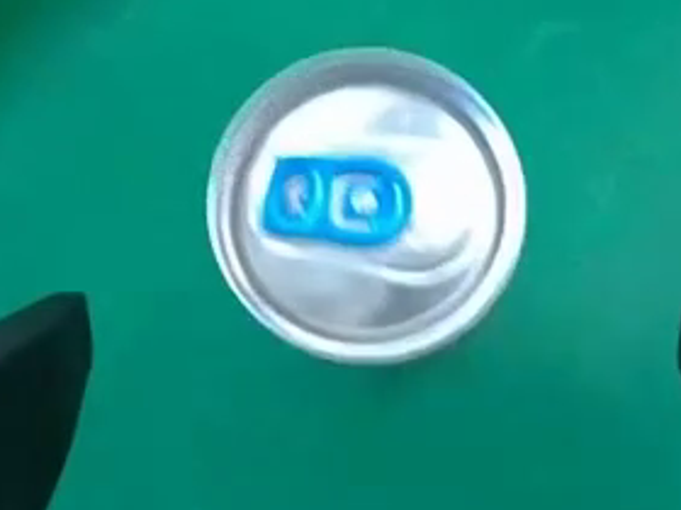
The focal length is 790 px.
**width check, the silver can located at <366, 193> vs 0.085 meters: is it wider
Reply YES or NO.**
NO

